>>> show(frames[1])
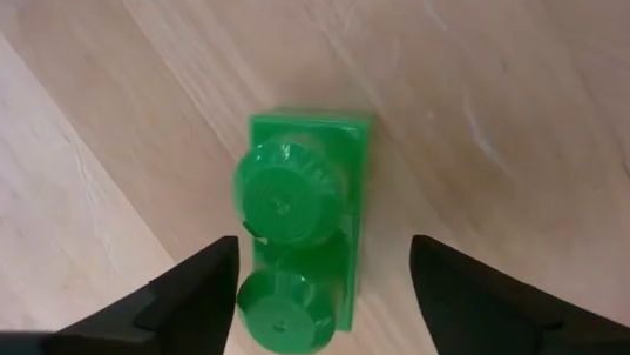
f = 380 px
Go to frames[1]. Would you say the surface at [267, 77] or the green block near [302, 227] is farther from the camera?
surface at [267, 77]

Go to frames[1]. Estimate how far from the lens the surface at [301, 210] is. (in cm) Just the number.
8.5

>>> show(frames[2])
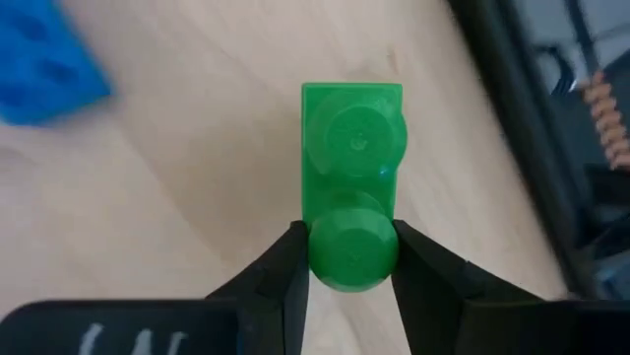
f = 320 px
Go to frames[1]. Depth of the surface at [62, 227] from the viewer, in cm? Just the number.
15.7

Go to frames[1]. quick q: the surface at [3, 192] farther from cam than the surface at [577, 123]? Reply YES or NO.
YES.

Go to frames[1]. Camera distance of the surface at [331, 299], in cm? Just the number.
9.3

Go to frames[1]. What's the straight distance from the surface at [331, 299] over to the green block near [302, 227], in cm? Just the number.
2.1

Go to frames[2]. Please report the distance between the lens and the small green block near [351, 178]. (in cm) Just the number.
9.7

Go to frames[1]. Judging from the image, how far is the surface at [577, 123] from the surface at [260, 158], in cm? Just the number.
8.3

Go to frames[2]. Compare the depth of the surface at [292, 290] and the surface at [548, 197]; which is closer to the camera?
surface at [292, 290]

